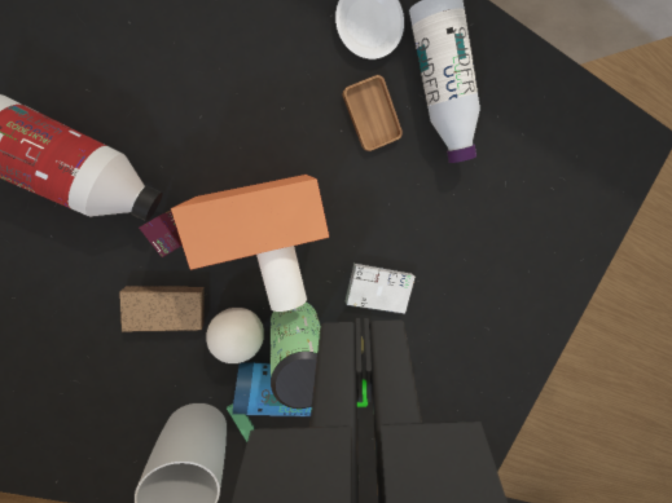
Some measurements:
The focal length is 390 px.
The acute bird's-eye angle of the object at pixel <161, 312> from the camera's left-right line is 4 degrees.
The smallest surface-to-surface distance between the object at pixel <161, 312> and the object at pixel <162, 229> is 0.050 m.
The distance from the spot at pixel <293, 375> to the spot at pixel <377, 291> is 0.161 m.
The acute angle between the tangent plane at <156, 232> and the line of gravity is 90 degrees.
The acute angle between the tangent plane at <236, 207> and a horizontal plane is 0 degrees.
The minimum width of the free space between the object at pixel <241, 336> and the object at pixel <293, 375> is 0.007 m.
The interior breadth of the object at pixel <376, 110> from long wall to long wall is 0.040 m.
